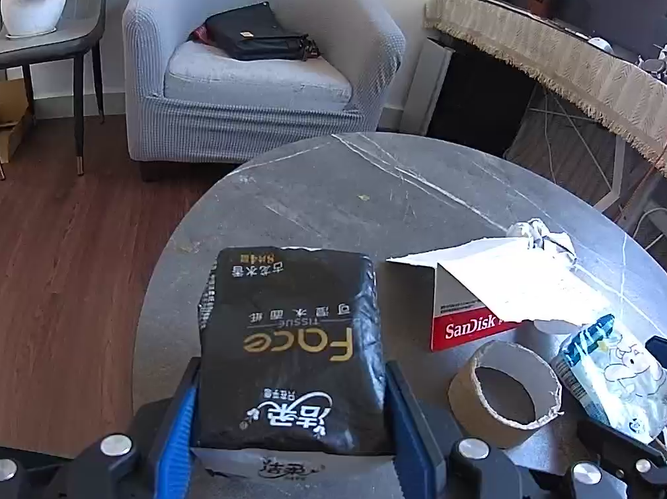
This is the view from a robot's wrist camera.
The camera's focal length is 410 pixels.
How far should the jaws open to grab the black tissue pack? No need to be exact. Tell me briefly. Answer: The black tissue pack is approximately 5 cm in width.
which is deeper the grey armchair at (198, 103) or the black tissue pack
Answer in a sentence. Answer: Between the grey armchair at (198, 103) and the black tissue pack, the more distant from the lens is the grey armchair.
